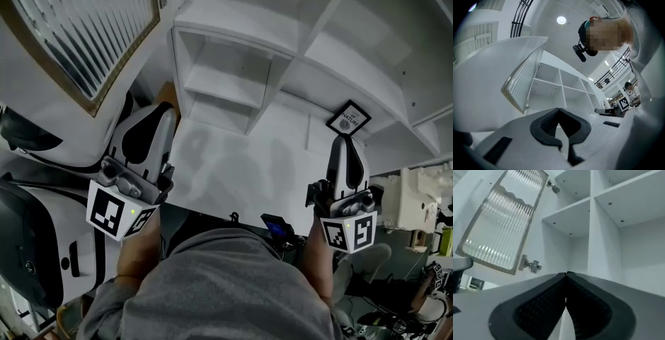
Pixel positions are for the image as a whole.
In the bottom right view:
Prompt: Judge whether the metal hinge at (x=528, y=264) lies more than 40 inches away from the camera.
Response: no

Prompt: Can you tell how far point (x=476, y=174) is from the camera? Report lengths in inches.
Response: It's about 47.1 inches away.

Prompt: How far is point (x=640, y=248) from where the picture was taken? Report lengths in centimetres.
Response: 42.3 centimetres or so.

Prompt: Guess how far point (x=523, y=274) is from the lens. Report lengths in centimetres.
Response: Estimated at 47.1 centimetres.

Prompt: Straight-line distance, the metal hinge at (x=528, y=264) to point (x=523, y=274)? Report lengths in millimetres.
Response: Straight line: 44 millimetres.

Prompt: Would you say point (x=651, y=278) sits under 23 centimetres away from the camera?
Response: no

